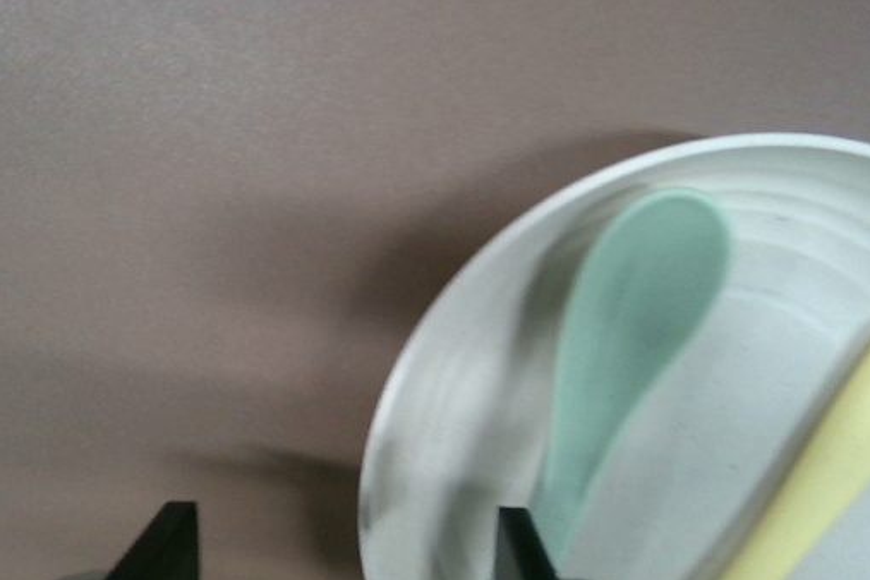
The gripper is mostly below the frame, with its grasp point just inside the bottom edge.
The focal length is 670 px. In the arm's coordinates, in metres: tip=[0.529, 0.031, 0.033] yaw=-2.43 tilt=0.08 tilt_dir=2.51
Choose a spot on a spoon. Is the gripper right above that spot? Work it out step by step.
Spoon: at (647, 282)
Going straight down, the gripper lands at: (351, 491)
Gap right in the image ≈ 0.082 m
Gap up in the image ≈ 0.064 m
Image right, in the arm's axes = (cos(yaw), sin(yaw)) = (cos(-2.43), sin(-2.43)) = (-0.757, -0.653)
Image up, in the arm's axes = (-sin(yaw), cos(yaw)) = (0.653, -0.757)
Move = gap right × image right + gap up × image up = 0.082 × (-0.757, -0.653) + 0.064 × (0.653, -0.757) = (-0.020, -0.102) m
Goal = tip + move = (0.529, 0.031) + (-0.020, -0.102) = (0.509, -0.071) m
Distance to move = √((-0.020)² + (-0.102)²) = 0.104 m
Lined up (within 0.02 m)? 0.104 ≥ 0.02, so no
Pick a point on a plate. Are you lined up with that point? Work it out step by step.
Plate: at (831, 213)
Going straight down, the gripper lands at: (351, 491)
Gap right in the image ≈ 0.136 m
Gap up in the image ≈ 0.081 m
Image right, in the arm's axes = (cos(yaw), sin(yaw)) = (cos(-2.43), sin(-2.43)) = (-0.757, -0.653)
Image up, in the arm's axes = (-sin(yaw), cos(yaw)) = (0.653, -0.757)
Move = gap right × image right + gap up × image up = 0.136 × (-0.757, -0.653) + 0.081 × (0.653, -0.757) = (-0.050, -0.150) m
Goal = tip + move = (0.529, 0.031) + (-0.050, -0.150) = (0.479, -0.119) m
Distance to move = √((-0.050)² + (-0.150)²) = 0.158 m
Lined up (within 0.02 m)? 0.158 ≥ 0.02, so no
